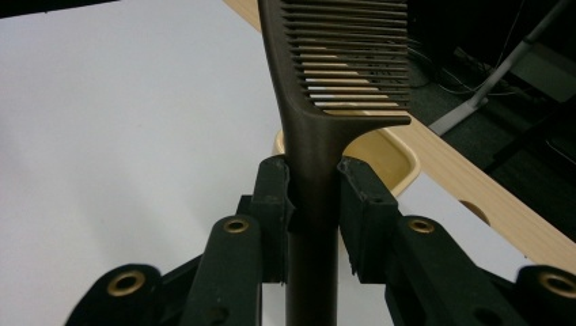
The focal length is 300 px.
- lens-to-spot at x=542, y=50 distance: 1148 mm
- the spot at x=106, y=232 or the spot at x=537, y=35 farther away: The spot at x=537, y=35
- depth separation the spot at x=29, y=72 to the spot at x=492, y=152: 974 mm
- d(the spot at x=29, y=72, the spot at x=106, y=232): 232 mm
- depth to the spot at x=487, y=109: 1483 mm
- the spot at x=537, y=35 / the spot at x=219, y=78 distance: 1328 mm
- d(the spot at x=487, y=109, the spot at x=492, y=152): 303 mm
